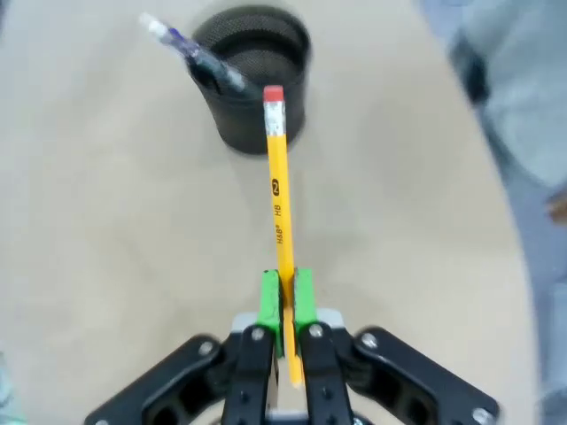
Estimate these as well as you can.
**Question:** How far away from the viewer does the yellow pencil at <279, 182> sit (inches)?
**Answer:** ~4.7 in

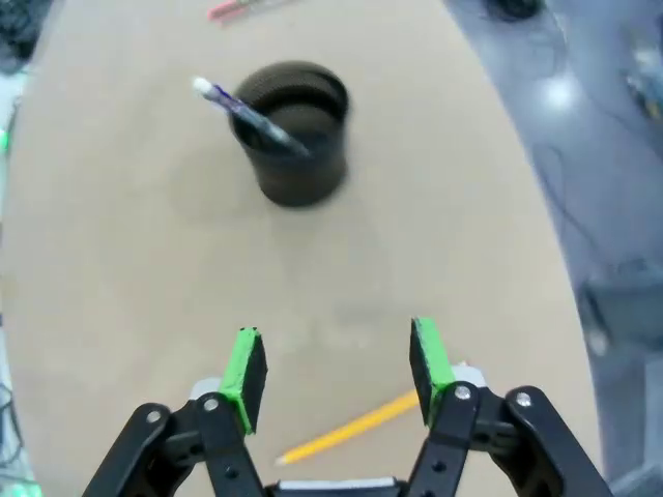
**Question:** How far away from the viewer does the pencil at <357, 427> sit (inches)?
**Answer:** ~11.1 in

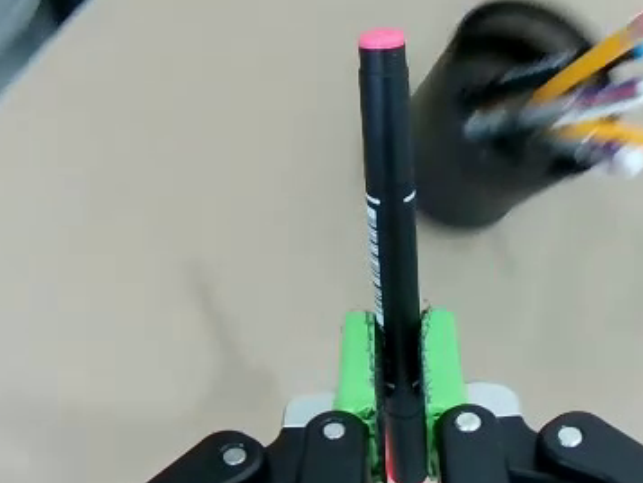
**Question:** How far away from the viewer does the holder at <494, 123> sit (inches)?
**Answer:** ~10.6 in

